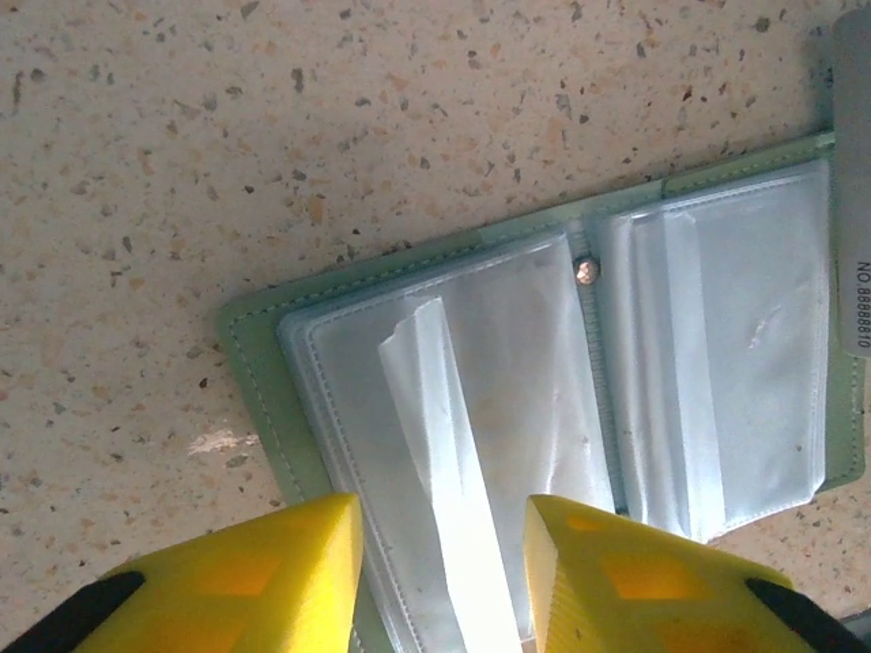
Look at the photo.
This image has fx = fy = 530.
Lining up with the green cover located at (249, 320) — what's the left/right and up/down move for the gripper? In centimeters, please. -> left by 4.1 centimeters / up by 2.3 centimeters
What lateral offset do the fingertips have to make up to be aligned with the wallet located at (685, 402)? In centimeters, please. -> right by 6.2 centimeters
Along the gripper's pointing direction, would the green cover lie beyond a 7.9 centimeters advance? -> no
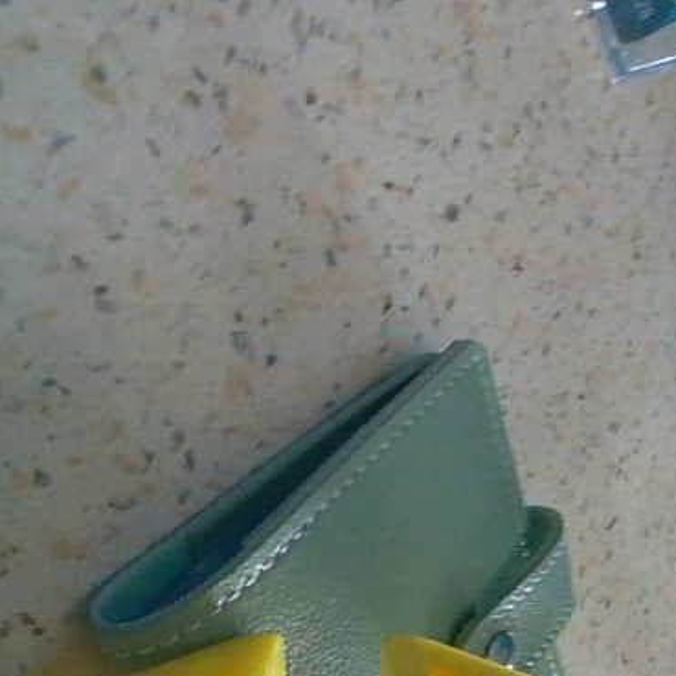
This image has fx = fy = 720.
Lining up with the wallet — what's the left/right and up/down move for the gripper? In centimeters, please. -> right by 0.9 centimeters / up by 0.7 centimeters
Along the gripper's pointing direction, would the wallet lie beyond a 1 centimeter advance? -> yes
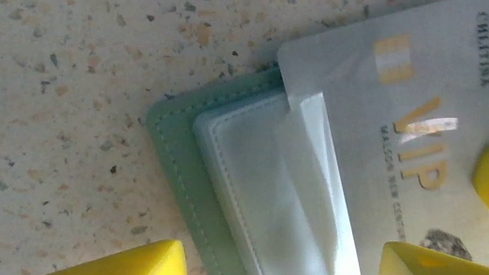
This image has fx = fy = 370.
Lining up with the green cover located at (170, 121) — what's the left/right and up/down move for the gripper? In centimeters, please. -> left by 3.1 centimeters / up by 2.9 centimeters
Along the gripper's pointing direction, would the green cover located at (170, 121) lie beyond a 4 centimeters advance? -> no
